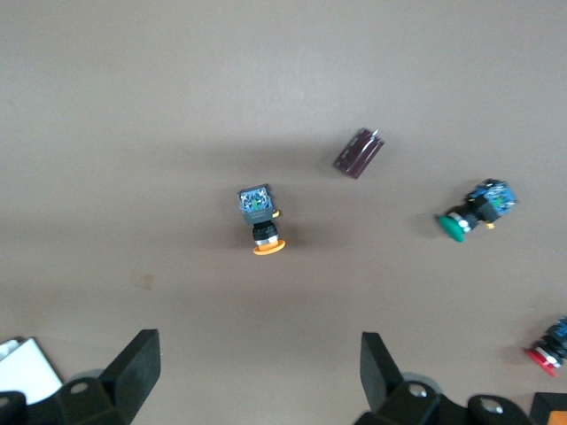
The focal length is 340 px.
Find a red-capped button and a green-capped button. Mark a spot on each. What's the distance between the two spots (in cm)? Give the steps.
Red-capped button: at (549, 342), depth ≈ 44.0 cm
Green-capped button: at (469, 213), depth ≈ 38.8 cm
Offset across the image ≈ 21.3 cm
Depth offset = 44.0 - 38.8 = 5.2 cm
Distance = √(offset across the image² + depth offset²) = √(21.3² + 5.2²) = 21.9 cm
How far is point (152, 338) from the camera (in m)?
0.143
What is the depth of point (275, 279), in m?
0.443
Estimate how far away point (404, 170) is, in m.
0.400
